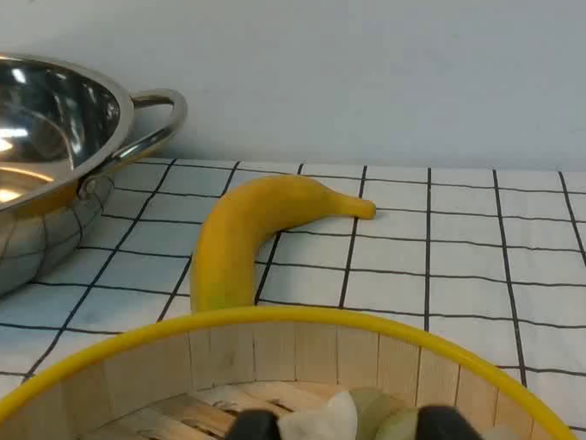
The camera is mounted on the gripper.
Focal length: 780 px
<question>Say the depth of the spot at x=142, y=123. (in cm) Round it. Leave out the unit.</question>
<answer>61</answer>
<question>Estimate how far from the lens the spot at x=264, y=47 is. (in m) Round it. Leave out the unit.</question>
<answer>0.57</answer>
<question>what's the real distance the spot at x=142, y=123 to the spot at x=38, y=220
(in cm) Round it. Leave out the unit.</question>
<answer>20</answer>
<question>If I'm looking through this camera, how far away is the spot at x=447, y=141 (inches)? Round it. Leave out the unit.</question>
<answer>23</answer>
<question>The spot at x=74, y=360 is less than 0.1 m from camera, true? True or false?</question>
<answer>False</answer>
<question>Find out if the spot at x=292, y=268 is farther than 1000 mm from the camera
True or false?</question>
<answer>False</answer>
